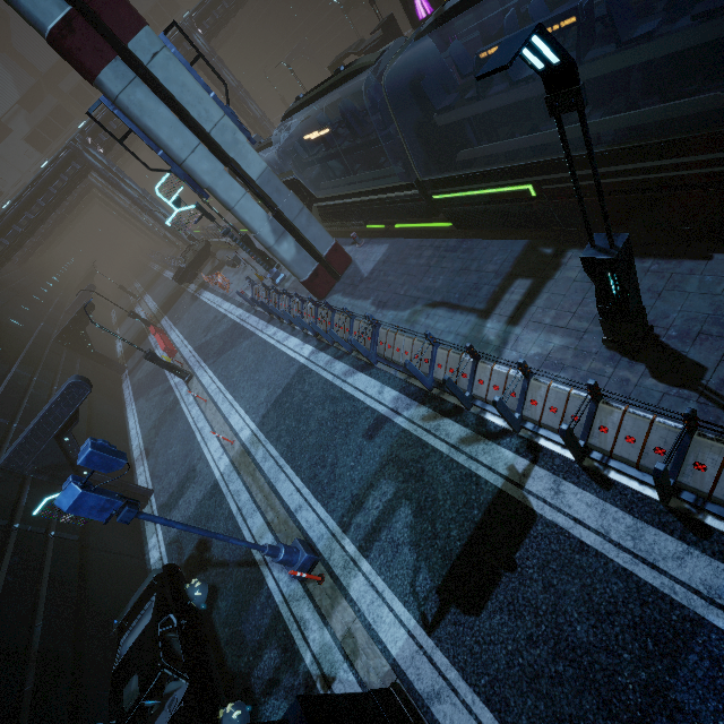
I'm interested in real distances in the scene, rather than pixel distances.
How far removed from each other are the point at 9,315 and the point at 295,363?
83.6 feet

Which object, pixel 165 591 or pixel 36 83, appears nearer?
pixel 165 591

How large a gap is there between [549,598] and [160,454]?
16.4m

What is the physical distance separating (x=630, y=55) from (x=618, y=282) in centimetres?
346

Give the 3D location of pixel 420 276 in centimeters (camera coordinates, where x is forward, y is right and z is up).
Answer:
(1188, 191, 280)

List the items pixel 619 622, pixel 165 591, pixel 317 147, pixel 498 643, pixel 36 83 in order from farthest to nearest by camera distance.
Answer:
pixel 36 83
pixel 317 147
pixel 165 591
pixel 498 643
pixel 619 622

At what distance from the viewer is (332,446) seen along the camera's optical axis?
10125 mm

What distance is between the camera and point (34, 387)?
59.2 ft

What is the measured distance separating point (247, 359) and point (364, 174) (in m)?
9.16

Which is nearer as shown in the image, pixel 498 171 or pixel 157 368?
pixel 498 171

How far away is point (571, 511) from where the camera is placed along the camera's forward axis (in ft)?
19.5

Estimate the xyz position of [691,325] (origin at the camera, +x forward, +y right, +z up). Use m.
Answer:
(6.34, 5.78, 0.64)

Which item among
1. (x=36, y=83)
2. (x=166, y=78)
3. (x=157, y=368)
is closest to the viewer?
(x=166, y=78)

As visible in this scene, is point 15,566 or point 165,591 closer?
point 165,591

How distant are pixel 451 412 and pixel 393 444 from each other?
1651mm

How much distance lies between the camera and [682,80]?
7035 millimetres

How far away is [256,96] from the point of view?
55062 millimetres

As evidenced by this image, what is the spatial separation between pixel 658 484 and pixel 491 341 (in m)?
4.59

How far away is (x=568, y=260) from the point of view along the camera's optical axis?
8656 millimetres

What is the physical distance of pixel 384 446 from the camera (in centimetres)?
902

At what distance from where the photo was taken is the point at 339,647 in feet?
23.1

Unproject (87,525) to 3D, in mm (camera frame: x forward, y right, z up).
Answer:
(12328, -9342, -5567)

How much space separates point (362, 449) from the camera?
9.38m
